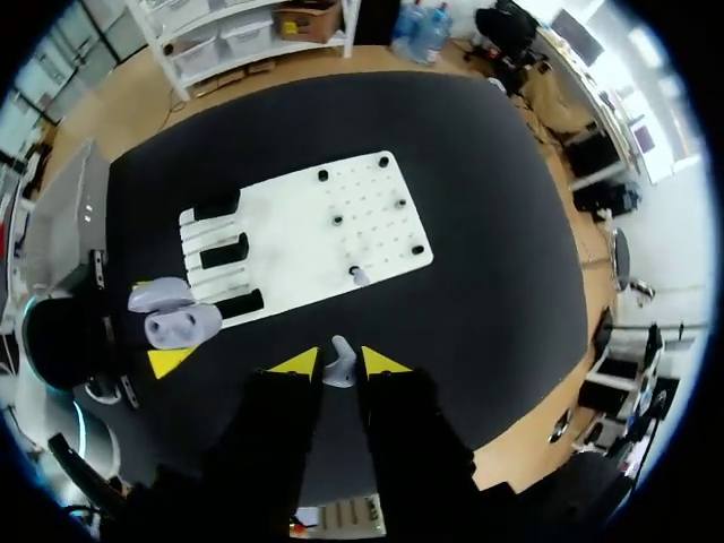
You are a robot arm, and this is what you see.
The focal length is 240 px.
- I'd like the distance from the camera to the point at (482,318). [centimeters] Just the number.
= 28.5
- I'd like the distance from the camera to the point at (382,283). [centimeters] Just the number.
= 27.6
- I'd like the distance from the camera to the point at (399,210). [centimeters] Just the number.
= 28.4
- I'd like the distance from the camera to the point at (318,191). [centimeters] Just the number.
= 27.7
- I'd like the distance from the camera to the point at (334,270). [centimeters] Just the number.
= 26.8
